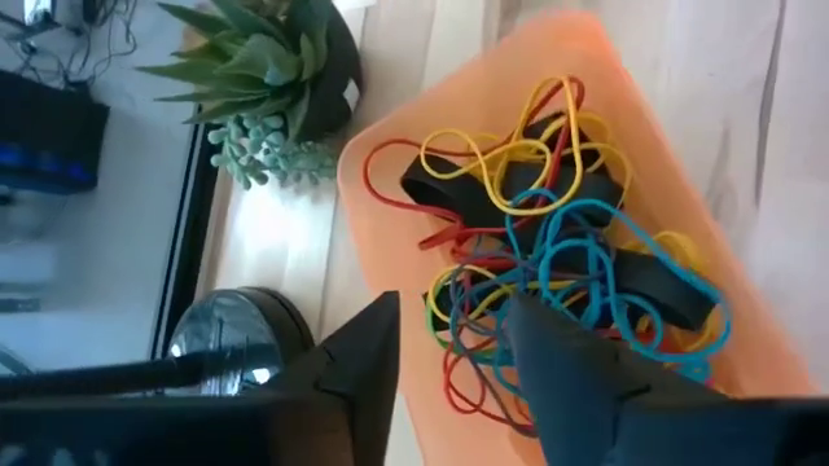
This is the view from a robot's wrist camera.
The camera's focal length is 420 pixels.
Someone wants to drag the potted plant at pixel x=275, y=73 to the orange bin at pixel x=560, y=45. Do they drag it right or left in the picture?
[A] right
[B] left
A
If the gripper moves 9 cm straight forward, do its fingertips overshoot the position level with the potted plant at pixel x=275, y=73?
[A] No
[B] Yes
A
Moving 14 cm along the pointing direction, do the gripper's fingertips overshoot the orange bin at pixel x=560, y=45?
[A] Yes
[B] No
A
